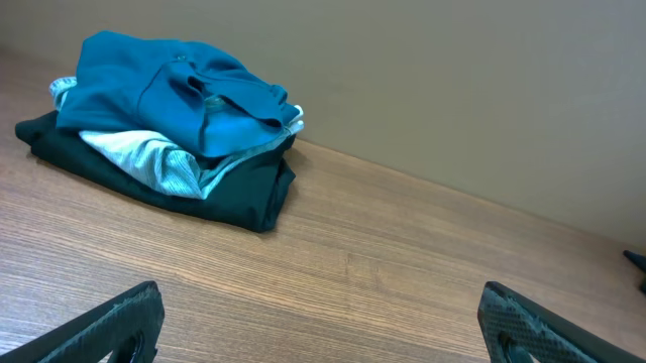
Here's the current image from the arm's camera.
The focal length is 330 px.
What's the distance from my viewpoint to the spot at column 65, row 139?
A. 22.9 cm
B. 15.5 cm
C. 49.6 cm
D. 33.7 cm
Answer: D
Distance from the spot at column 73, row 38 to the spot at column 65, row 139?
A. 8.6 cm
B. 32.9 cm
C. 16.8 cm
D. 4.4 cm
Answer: B
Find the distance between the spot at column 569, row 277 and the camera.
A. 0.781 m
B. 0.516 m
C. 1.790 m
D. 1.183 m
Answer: B
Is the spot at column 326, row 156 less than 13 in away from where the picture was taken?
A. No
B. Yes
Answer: A
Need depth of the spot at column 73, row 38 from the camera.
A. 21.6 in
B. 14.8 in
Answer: A
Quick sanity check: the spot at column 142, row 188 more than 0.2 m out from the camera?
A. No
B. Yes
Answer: B
